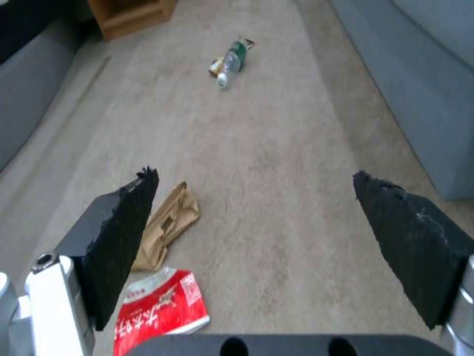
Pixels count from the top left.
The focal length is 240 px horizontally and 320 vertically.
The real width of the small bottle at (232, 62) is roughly 7 cm.
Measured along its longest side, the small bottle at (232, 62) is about 16 cm.
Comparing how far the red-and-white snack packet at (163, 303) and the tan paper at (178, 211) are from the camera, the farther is the tan paper.
